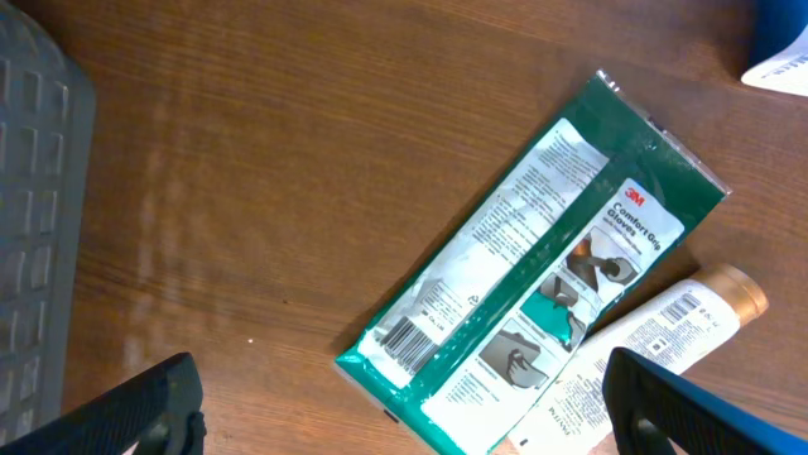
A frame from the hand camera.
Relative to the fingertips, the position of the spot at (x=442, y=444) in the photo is lower.
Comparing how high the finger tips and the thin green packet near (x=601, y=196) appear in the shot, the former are lower.
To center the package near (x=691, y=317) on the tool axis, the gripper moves 212 mm to the right and 121 mm down.
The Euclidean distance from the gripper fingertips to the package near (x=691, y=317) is 298 mm.
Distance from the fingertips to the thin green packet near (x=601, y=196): 278 mm.
